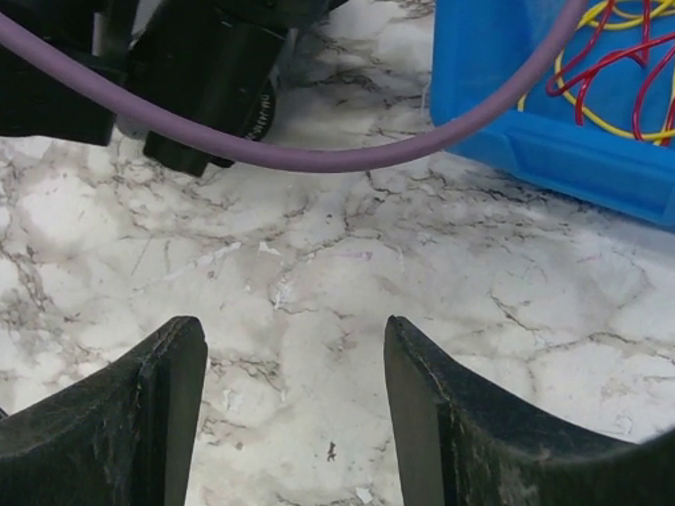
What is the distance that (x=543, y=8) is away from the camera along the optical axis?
0.927 ft

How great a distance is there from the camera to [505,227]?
301 millimetres

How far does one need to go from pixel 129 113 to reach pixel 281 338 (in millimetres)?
187

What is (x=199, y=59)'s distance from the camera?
7.54 inches

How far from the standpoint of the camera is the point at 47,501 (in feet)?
0.202

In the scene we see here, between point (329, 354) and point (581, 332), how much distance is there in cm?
12.4

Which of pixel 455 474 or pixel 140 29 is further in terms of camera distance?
pixel 140 29

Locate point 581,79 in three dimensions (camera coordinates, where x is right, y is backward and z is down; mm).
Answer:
(125, -302, -89)

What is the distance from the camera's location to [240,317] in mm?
340

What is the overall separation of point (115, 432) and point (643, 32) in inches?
13.09

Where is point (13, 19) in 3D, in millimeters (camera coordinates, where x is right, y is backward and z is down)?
(-91, -158, -66)

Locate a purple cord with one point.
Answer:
(277,153)

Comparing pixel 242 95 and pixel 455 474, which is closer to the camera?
pixel 455 474

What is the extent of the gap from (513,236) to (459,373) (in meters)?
0.208

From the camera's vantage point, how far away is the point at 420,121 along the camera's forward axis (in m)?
0.351

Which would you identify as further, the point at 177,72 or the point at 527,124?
the point at 527,124

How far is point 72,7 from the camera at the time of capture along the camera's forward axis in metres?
0.169

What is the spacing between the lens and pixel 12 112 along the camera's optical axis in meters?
0.180
